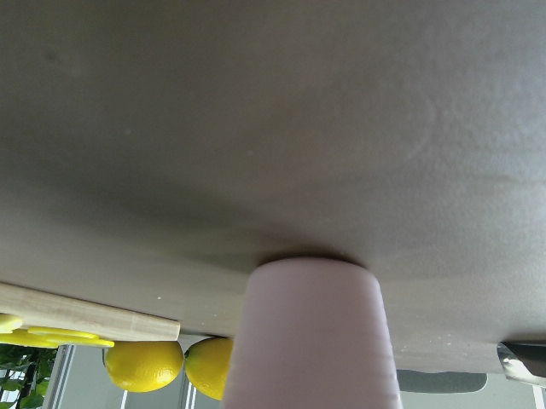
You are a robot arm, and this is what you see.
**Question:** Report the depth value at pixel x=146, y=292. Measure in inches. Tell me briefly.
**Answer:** The depth of pixel x=146, y=292 is 9.9 inches.

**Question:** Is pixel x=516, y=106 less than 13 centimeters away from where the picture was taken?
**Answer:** yes

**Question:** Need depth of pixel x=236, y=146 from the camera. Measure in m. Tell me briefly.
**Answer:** The camera is separated from pixel x=236, y=146 by 0.089 meters.

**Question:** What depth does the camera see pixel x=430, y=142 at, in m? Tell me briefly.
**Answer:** Pixel x=430, y=142 lies at roughly 0.082 meters from the camera.

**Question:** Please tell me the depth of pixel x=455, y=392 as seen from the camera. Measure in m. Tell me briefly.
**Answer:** The z-distance from the camera to pixel x=455, y=392 is 1.193 meters.

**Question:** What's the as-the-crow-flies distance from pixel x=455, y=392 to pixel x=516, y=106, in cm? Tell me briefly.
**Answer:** From pixel x=455, y=392 to pixel x=516, y=106 it is 136.8 centimeters.

